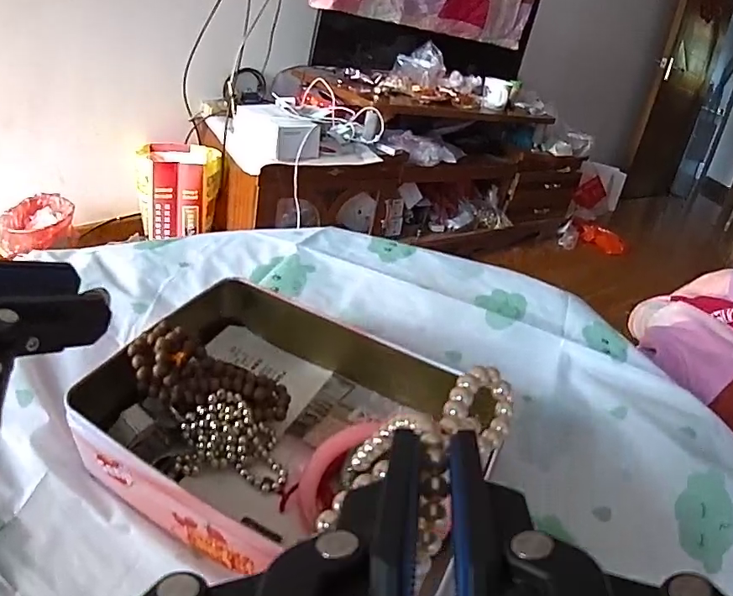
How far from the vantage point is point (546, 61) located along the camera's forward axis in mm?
2074

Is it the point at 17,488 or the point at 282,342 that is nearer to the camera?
the point at 17,488

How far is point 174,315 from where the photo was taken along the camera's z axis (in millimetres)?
289

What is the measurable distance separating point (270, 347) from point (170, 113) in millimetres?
1343

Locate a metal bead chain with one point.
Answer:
[223, 426]

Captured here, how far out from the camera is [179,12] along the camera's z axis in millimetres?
1255

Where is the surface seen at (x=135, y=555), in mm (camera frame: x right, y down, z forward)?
(-113, 119, 205)

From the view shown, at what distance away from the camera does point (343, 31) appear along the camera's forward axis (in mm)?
1434

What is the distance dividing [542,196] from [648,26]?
1511mm

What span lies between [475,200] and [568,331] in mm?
1466

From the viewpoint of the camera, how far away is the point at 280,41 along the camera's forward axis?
1.46 m

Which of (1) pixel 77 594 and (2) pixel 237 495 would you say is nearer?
(1) pixel 77 594

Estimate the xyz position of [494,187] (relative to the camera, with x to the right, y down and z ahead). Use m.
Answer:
(0.465, -0.408, 1.820)

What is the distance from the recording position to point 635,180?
301.7cm

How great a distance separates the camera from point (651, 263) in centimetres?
225.2

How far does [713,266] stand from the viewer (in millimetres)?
2508

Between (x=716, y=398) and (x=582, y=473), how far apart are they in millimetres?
285

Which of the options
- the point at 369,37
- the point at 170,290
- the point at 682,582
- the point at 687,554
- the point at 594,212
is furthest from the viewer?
the point at 594,212
